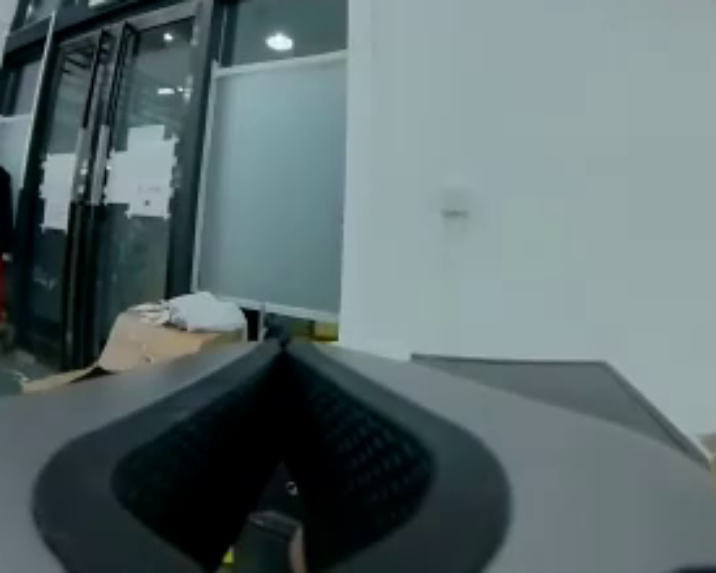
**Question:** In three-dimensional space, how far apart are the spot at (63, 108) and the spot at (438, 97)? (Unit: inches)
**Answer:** Roughly 106.7 inches.

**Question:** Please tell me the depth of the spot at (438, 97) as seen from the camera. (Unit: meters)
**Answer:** Roughly 1.231 meters.

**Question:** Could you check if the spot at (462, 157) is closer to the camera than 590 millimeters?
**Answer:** No.

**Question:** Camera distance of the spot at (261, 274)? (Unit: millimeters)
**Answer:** Roughly 1873 millimeters.

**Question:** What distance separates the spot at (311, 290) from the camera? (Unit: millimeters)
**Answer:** Roughly 1807 millimeters.

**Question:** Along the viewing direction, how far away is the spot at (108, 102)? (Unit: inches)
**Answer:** Roughly 79.0 inches.

